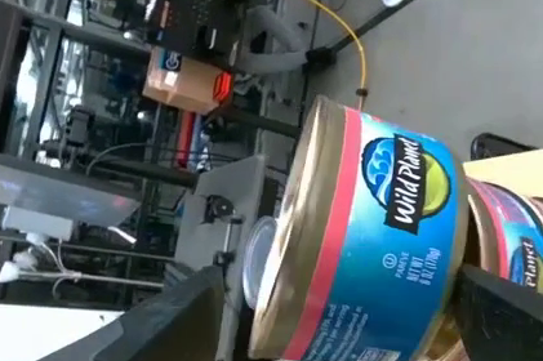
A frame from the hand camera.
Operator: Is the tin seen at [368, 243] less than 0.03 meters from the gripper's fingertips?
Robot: yes
